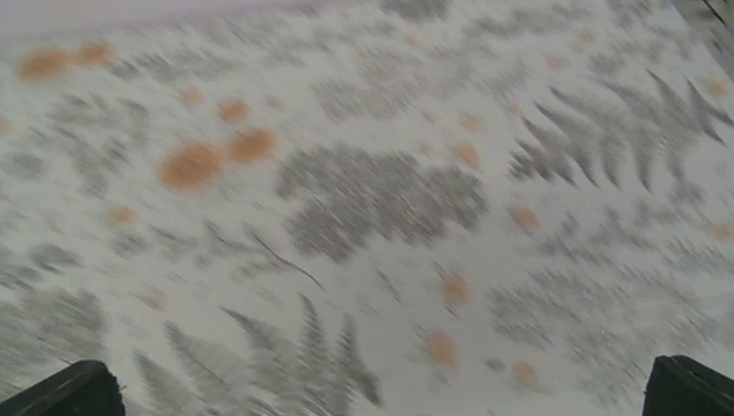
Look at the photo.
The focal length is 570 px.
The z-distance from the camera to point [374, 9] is 45.7 cm.
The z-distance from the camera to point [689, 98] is 37.5 cm.
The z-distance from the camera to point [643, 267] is 30.2 cm.
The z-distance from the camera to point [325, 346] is 28.8 cm.
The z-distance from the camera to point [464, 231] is 32.4 cm.
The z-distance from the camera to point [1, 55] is 45.2 cm.
